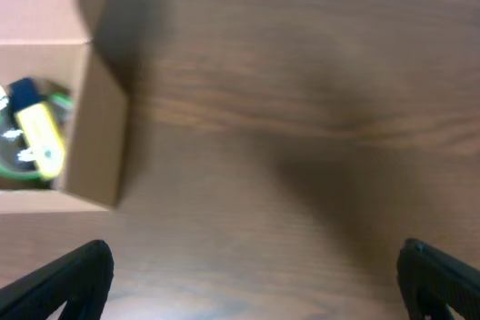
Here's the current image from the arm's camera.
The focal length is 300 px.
From the fingertips, how would one move along the gripper's axes to arrive at the box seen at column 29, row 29?
[A] right 19.6 cm, up 6.5 cm, forward 20.5 cm
[B] right 19.6 cm, down 6.5 cm, forward 20.5 cm
[C] left 19.6 cm, down 6.5 cm, forward 20.5 cm
[D] left 19.6 cm, up 6.5 cm, forward 20.5 cm
[D] left 19.6 cm, up 6.5 cm, forward 20.5 cm
